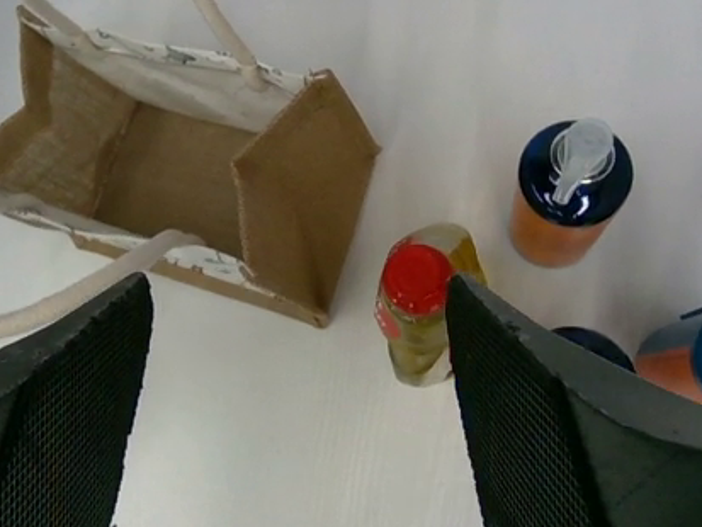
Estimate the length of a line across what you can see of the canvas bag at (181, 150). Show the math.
Actual span ≈ 23.3 cm
Opposite edges: (24, 106), (361, 202)
Span in the image = sqrt((361 - 24)^2 + (202 - 106)^2) = 350 px
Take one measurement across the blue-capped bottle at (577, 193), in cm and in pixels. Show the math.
Actual span ≈ 5.1 cm
Opposite edges: (519, 185), (625, 201)
Span in the image = sqrt((625 - 519)^2 + (201 - 185)^2) = 107 px
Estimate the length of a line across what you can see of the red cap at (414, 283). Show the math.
Actual span ≈ 2.9 cm
Opposite edges: (406, 312), (426, 246)
Span in the image = sqrt((426 - 406)^2 + (312 - 246)^2) = 69 px
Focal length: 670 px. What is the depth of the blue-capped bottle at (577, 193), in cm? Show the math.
Distance = focal length * actual span / span in the image = 670 * 5.1 / 107 = 31.9 cm
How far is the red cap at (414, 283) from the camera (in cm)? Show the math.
Distance = focal length * actual span / span in the image = 670 * 2.9 / 69 = 28.2 cm
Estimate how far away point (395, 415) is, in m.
0.45
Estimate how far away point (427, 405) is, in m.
0.45
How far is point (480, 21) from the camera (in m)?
0.52
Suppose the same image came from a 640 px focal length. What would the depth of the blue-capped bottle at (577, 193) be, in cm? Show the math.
Distance = focal length * actual span / span in the image = 640 * 5.1 / 107 = 30.5 cm
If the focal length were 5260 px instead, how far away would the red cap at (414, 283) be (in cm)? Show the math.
Distance = focal length * actual span / span in the image = 5260 * 2.9 / 69 = 221.1 cm
